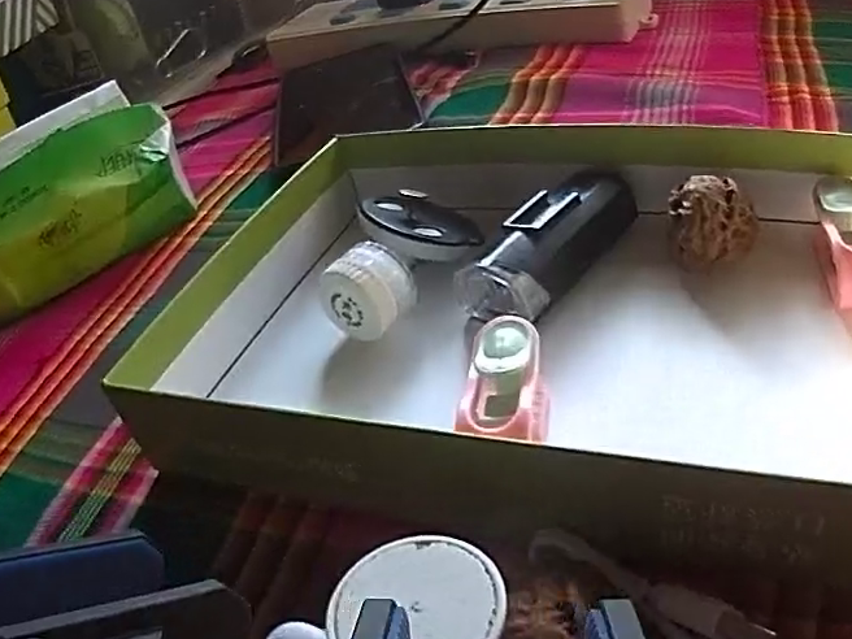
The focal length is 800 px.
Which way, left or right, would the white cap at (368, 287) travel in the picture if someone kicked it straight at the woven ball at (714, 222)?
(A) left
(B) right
B
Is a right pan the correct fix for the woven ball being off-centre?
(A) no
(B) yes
B
